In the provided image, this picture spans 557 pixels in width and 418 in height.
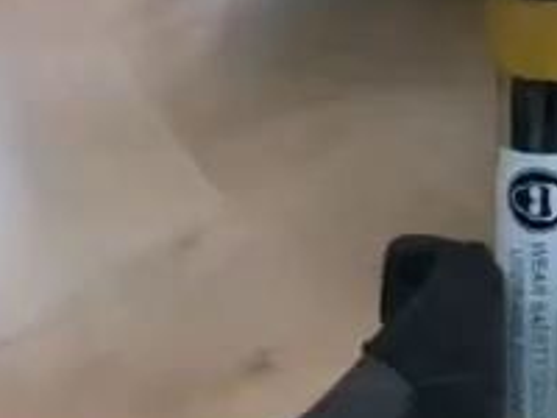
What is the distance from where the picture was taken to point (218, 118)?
9.2 cm

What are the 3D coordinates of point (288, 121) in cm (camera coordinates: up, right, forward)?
(0.9, 0.1, 9.1)

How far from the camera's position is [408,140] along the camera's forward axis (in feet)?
0.295

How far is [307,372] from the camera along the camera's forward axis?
0.104 metres

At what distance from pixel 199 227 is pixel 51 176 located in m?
0.016

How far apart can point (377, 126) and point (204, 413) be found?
1.57 inches

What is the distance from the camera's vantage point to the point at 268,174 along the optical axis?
9.4cm

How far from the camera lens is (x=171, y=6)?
89 mm

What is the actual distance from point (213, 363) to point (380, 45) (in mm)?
40

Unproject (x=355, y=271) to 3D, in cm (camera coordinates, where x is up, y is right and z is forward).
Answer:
(-0.7, 0.8, 9.8)

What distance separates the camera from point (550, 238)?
83 millimetres

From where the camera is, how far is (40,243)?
0.101 metres

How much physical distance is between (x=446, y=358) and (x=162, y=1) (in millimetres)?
43

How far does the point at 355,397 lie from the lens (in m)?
0.069

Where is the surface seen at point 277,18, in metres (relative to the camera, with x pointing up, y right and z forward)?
(0.019, 0.000, 0.088)

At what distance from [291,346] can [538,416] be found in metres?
0.028

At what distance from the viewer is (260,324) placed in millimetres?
101
